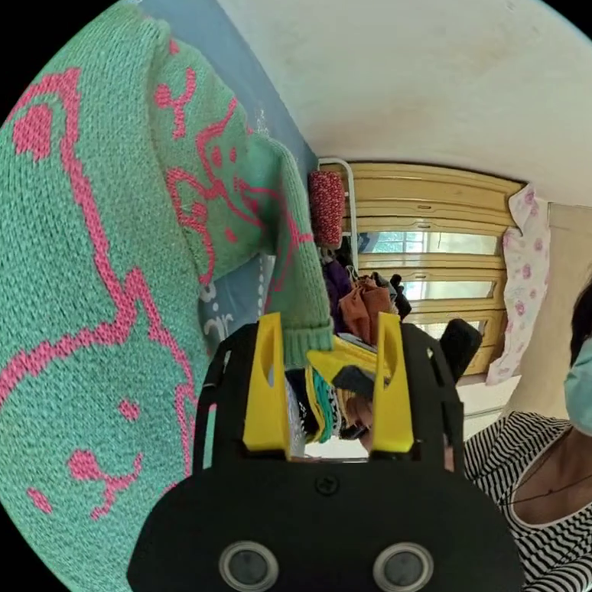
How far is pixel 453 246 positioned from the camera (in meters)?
1.353

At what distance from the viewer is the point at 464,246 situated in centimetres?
132.3

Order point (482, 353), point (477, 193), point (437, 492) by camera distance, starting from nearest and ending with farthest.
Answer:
1. point (437, 492)
2. point (477, 193)
3. point (482, 353)

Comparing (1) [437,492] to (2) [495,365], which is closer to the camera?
(1) [437,492]

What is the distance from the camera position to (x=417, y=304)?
5.305ft

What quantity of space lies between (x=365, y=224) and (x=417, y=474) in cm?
159.8

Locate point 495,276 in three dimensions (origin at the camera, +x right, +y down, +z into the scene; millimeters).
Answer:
(1642, -222, 1300)

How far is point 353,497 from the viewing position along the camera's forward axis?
1.43 inches

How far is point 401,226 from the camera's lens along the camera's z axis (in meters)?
1.386

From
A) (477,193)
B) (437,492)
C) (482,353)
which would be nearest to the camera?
(437,492)

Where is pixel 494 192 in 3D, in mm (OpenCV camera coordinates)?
(1399, -829, 1042)

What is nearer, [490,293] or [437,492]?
[437,492]

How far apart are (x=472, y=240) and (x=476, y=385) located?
1513 millimetres

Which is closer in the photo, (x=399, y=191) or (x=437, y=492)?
(x=437, y=492)

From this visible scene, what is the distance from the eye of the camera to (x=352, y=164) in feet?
4.274

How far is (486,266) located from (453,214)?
0.542m

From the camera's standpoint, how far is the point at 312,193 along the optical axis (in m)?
1.024

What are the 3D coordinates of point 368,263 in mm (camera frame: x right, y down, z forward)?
(543, -256, 1570)

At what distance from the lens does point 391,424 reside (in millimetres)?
58

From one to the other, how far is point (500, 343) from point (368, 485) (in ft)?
8.117

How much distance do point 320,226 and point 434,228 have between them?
0.912 m

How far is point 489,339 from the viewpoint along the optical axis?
1494mm

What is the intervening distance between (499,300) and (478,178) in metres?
1.069
